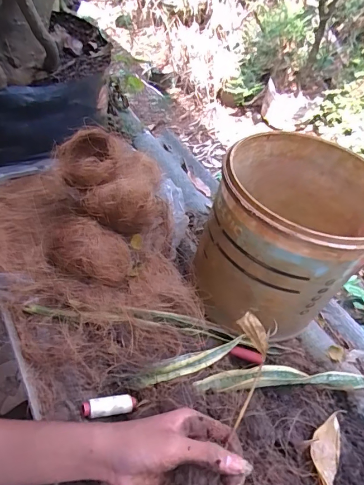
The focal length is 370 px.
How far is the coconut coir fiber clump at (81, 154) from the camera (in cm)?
47.7
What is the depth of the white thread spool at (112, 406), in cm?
40.3
